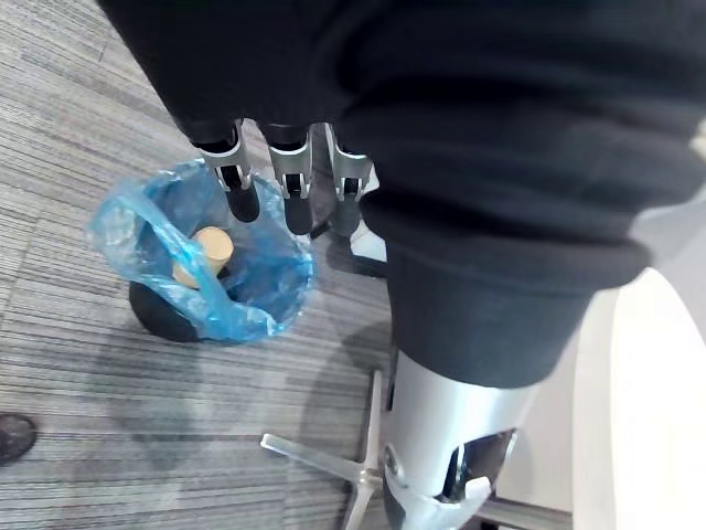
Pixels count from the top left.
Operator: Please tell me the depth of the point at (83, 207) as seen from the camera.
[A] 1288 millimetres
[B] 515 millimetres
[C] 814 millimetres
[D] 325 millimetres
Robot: [B]
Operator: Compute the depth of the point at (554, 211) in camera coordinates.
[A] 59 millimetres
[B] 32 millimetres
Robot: [A]
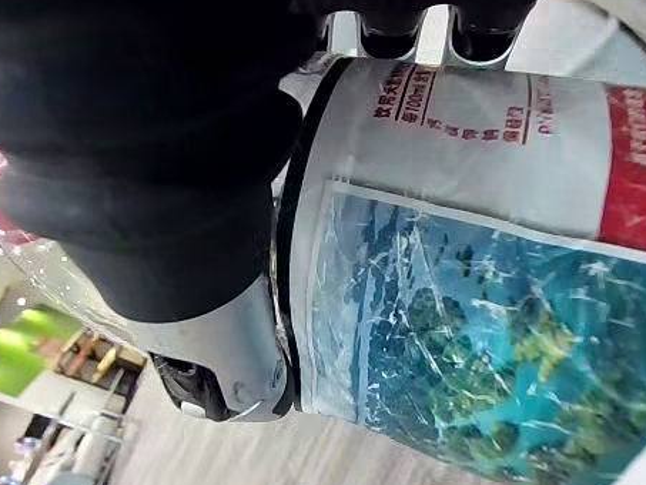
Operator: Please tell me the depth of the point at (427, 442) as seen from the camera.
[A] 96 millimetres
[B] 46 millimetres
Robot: [A]
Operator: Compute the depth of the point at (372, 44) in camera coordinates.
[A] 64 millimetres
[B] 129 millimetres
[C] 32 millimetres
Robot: [B]
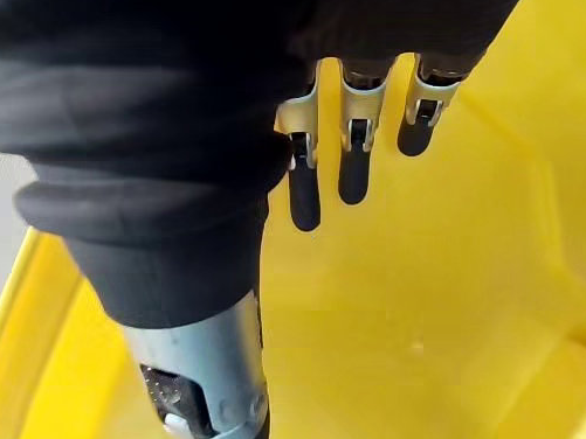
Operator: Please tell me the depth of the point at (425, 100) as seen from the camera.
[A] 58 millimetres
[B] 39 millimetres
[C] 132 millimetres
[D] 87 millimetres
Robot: [C]
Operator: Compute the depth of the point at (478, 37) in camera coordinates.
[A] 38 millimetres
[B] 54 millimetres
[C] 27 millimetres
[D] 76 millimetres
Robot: [D]
